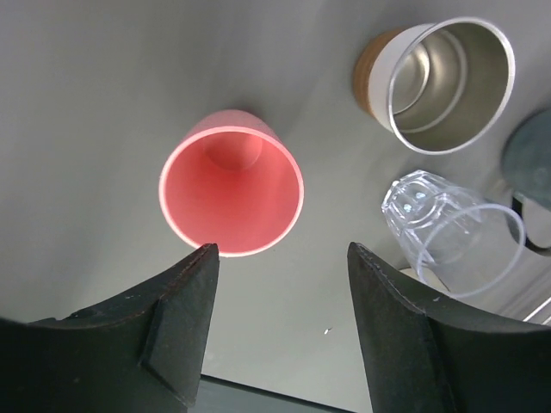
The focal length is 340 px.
[request] Could you tell me the width of the pink cup?
[reply] approx. 3.1 inches
[request] For this image, determine the depth of the pink cup.
[reply] approx. 10.6 inches
